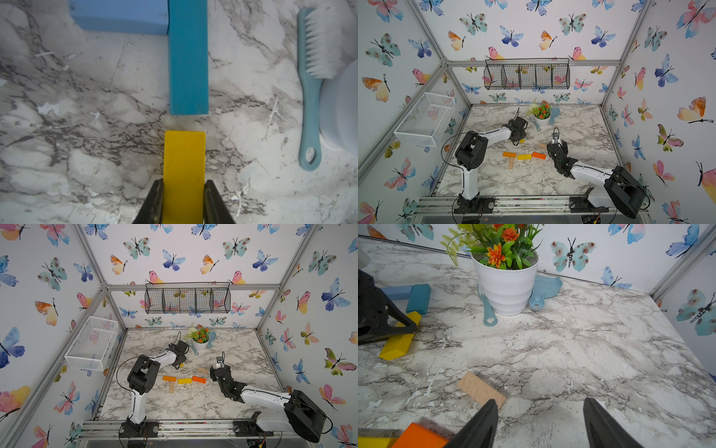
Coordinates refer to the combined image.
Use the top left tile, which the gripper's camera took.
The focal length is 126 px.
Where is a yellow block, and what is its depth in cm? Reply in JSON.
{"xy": [183, 155], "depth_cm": 8.2}
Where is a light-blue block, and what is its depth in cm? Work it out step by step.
Location: (119, 17)
Opposite edges: (72, 17), (168, 17)
Apparent size = 168 - 72 = 96 px
True size ≈ 6.0 cm
Depth = focal length * true size / apparent size = 126 * 6.0 / 96 = 7.9 cm
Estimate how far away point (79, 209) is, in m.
0.093
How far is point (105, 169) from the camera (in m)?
0.096
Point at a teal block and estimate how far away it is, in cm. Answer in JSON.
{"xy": [188, 58], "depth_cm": 9.2}
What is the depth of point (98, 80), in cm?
9.3
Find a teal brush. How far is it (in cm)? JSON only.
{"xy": [313, 97], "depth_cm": 13.5}
